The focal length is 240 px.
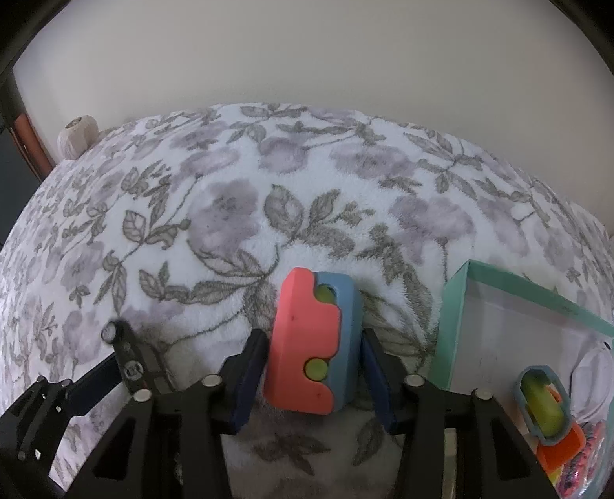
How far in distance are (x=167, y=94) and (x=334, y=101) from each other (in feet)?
1.04

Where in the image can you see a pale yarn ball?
(78,136)

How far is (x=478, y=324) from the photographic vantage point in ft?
0.37

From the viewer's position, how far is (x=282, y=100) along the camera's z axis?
29.9 cm

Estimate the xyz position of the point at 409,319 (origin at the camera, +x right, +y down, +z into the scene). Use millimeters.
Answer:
(58, 38, 123)

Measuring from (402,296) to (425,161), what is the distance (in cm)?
14.6

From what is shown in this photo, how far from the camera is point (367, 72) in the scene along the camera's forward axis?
0.23m

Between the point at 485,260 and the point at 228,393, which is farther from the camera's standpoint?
the point at 485,260

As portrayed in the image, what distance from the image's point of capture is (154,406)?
0.06 metres

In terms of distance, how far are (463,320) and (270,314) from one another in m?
0.11

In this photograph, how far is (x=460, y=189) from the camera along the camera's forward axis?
18.1cm

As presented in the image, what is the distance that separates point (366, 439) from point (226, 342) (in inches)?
3.60

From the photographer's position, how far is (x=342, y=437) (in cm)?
9.1

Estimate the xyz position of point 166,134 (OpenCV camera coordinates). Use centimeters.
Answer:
(-19.9, -16.9, 27.5)

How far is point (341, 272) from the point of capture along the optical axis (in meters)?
0.14

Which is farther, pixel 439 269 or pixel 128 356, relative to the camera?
pixel 439 269

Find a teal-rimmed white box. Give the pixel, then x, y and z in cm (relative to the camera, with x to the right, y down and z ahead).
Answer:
(459, 305), at (7.3, 2.5, 9.6)

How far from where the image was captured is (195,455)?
39 mm
